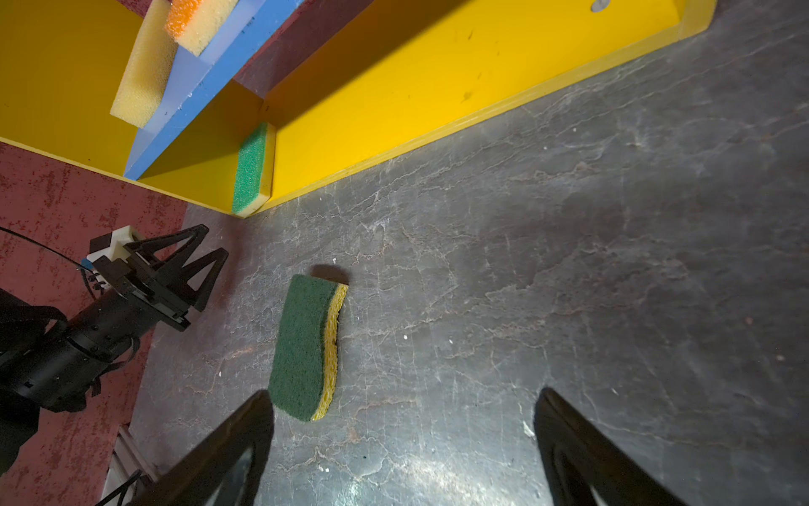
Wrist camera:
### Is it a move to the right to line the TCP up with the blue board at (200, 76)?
no

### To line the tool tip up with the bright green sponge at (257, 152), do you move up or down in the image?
up

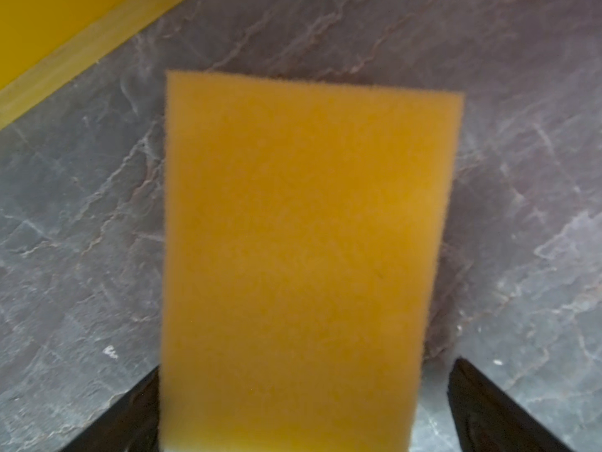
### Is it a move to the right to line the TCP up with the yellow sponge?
no

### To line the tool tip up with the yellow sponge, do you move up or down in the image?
up

